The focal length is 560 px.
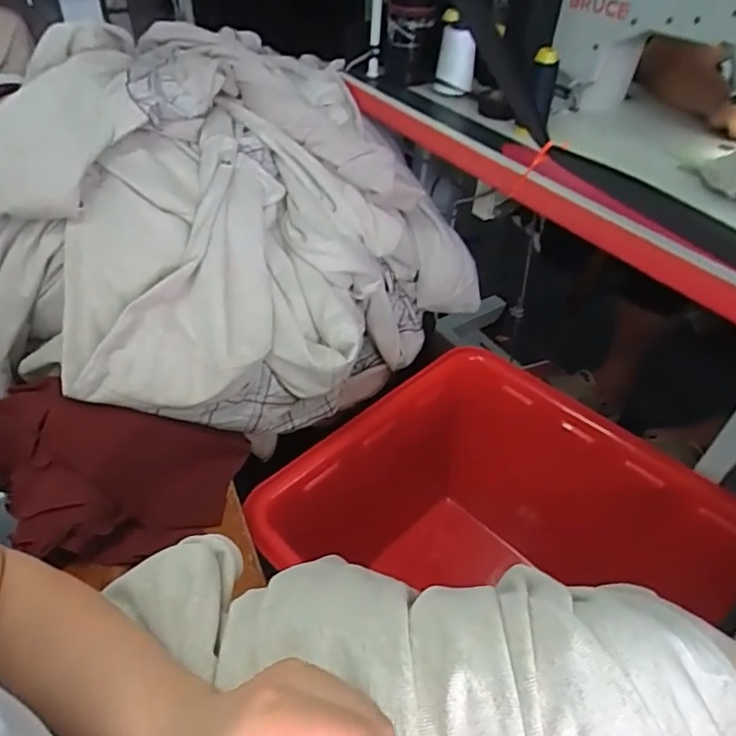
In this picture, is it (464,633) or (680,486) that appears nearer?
(464,633)

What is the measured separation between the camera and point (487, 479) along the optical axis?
0.944 metres

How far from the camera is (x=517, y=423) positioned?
941 millimetres

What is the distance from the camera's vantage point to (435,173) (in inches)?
45.16

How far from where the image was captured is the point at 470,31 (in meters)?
0.936

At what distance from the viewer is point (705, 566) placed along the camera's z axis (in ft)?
2.622

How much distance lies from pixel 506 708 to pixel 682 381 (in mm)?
1077

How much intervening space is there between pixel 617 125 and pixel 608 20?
174 millimetres

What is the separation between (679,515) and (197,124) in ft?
3.012

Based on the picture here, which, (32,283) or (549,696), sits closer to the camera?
(549,696)

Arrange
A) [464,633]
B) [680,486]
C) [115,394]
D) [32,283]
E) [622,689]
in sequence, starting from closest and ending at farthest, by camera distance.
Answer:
[622,689]
[464,633]
[115,394]
[32,283]
[680,486]

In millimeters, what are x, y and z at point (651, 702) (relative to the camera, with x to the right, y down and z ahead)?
(145, 170, 284)

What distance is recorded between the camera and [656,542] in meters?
0.837

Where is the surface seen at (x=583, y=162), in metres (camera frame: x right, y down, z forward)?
(0.278, -0.266, 0.722)

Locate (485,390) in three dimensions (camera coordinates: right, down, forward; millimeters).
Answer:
(202, 39, 955)

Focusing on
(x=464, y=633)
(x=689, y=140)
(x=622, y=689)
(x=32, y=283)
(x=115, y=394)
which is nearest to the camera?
(x=622, y=689)

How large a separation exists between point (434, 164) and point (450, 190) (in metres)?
0.078

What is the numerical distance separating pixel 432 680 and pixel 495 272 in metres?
1.900

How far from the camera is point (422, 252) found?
0.965 meters

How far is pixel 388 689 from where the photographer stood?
0.297 metres

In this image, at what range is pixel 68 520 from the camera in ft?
2.002

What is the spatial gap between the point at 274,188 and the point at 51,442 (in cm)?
45.8

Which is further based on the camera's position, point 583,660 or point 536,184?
point 536,184
